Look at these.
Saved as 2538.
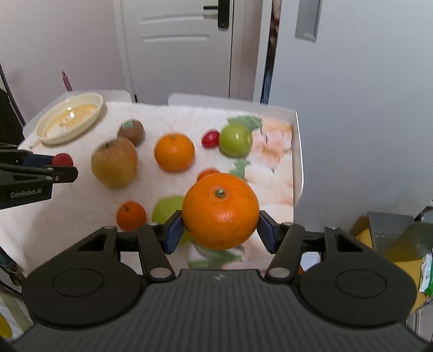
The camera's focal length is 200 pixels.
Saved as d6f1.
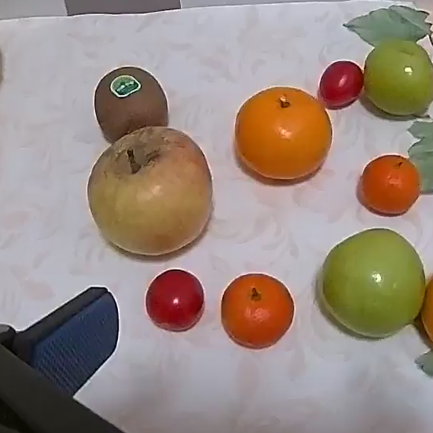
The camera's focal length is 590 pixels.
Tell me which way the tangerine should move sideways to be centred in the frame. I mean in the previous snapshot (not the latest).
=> Right
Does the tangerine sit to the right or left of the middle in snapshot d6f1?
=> Right
